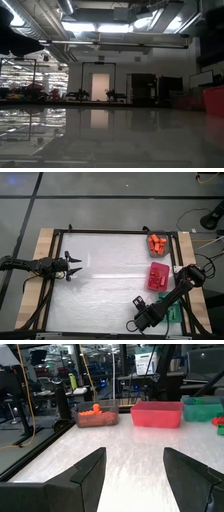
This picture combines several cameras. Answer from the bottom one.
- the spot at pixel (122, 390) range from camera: 113.0 cm
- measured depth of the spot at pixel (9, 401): 225.2 cm
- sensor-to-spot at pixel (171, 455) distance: 9.0 cm
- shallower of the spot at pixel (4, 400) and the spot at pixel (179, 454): The spot at pixel (179, 454)
